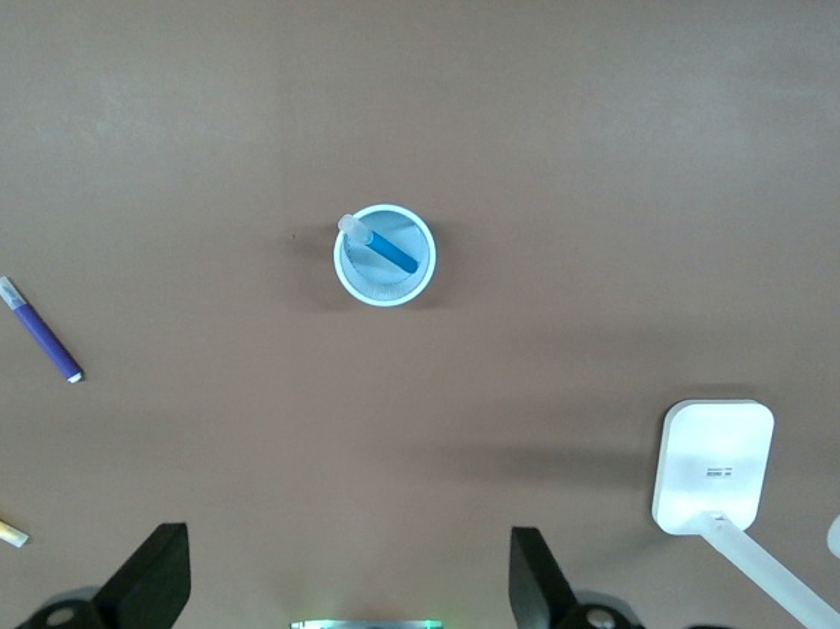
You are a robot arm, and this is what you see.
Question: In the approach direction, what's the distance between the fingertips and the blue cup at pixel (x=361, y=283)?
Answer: 39.3 centimeters

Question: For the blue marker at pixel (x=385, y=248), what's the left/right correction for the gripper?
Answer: Right by 0.9 centimeters

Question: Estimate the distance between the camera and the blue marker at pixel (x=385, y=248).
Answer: 51.5 centimeters

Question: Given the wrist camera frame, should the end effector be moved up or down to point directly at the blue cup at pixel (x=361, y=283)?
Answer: Up

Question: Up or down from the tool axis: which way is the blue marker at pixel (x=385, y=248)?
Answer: Up

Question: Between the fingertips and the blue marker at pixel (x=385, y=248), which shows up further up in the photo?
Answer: The blue marker at pixel (x=385, y=248)

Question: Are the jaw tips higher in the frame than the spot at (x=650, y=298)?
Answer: No

